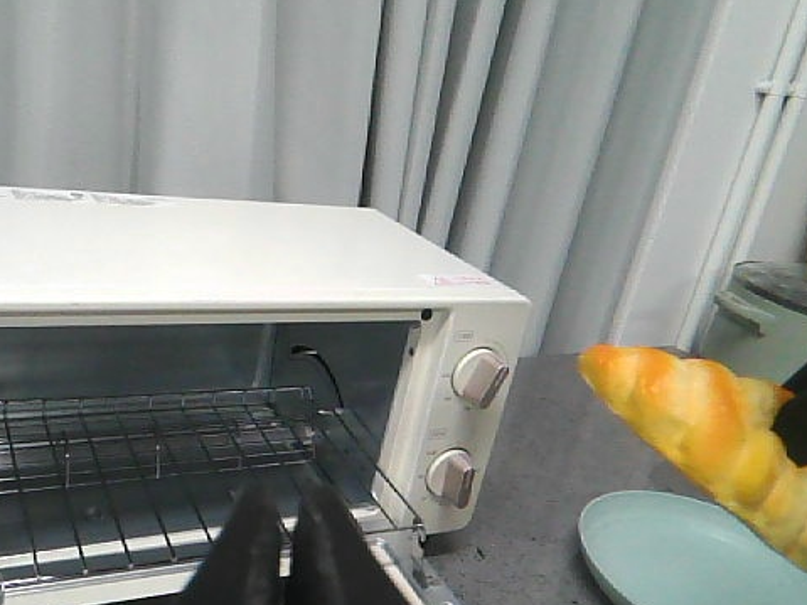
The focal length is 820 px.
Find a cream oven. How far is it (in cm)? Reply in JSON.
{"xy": [127, 359], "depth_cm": 64.3}
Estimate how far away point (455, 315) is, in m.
0.50
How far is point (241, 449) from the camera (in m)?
0.64
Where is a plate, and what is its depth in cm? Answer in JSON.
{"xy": [673, 558], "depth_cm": 61.7}
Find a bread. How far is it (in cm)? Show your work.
Location: (706, 418)
Edge pixels: (692, 481), (773, 383)
Size in pixels = √((773 - 692)² + (481 - 383)²) = 127 px
True size ≈ 5.0 cm
Depth = focal length × true size / size in pixels = 820 × 5.0 / 127 = 32.3 cm
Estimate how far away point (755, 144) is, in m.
1.04
